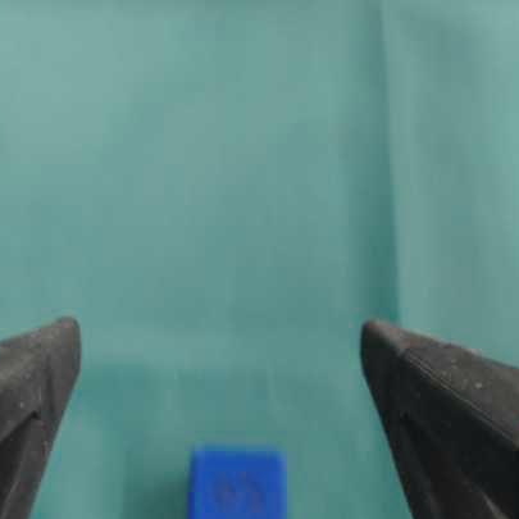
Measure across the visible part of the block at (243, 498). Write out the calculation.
Physical size ≈ 3.8 cm
Edge pixels: (189, 498), (286, 498)
Apparent size = 286 - 189 = 97 px
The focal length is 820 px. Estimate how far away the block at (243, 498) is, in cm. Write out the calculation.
Distance = focal length * physical size / apparent size = 820 * 3.8 / 97 = 32.1 cm
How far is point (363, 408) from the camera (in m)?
0.38
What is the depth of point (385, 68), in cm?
46.5
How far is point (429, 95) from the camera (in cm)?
45.9
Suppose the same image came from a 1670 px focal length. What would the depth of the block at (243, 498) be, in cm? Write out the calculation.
Distance = focal length * physical size / apparent size = 1670 * 3.8 / 97 = 65.4 cm
